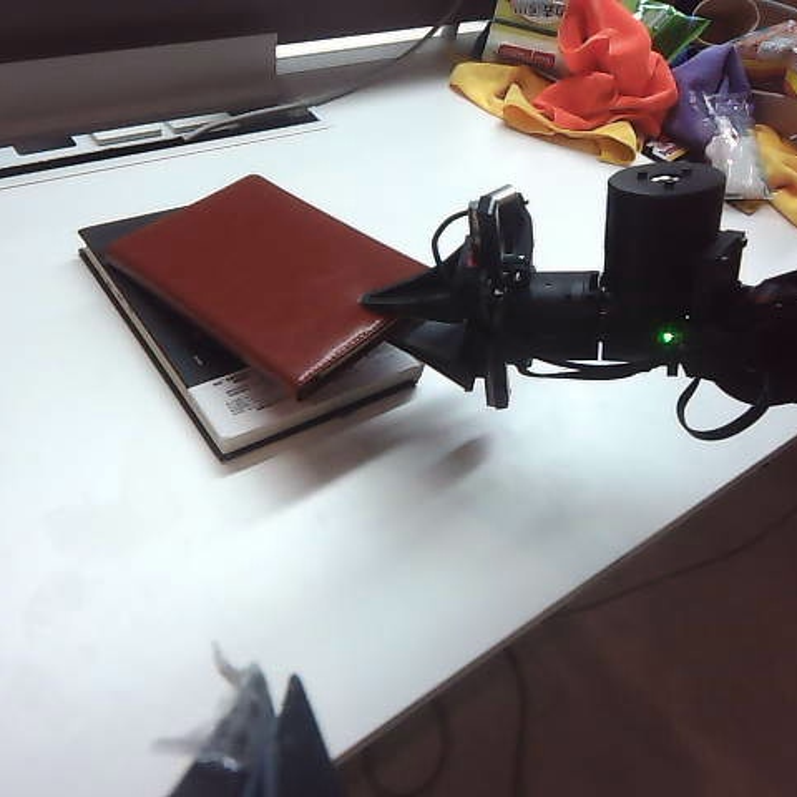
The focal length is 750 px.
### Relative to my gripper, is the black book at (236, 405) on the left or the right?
left

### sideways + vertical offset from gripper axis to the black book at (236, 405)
left 69 mm, down 174 mm

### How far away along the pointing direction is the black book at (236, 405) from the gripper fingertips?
385 mm

